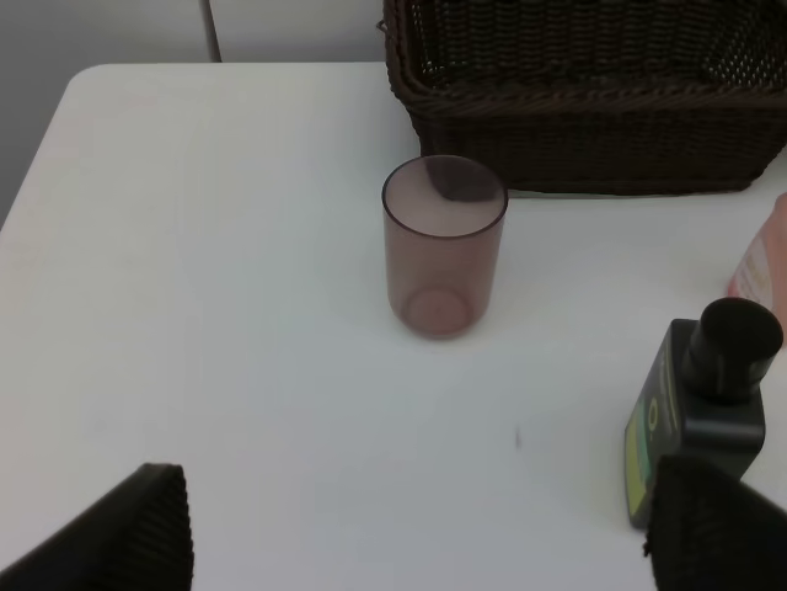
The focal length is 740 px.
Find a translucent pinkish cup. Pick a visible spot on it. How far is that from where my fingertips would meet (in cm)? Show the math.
Where the fingertips would meet: at (419, 482), depth ≈ 12.4 cm
Translucent pinkish cup: at (444, 202), depth ≈ 43.9 cm
Ahead = object depth − fingertip depth = 43.9 − 12.4 = 31.5 cm
Right of the fingertips ≈ 2.3 cm
Down from the fingertips ≈ -8.8 cm
Total distance = √(ahead² + right² + down²) = √(31.5² + 2.3² + (-8.8)²) = 32.8 cm
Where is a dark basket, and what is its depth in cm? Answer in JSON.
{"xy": [616, 97], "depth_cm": 46.0}
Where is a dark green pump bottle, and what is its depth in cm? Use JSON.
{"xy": [697, 409], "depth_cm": 31.1}
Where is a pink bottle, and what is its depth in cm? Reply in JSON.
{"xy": [760, 276], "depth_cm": 44.2}
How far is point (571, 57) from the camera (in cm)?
61.5
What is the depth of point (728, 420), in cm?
30.6
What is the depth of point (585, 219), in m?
0.53
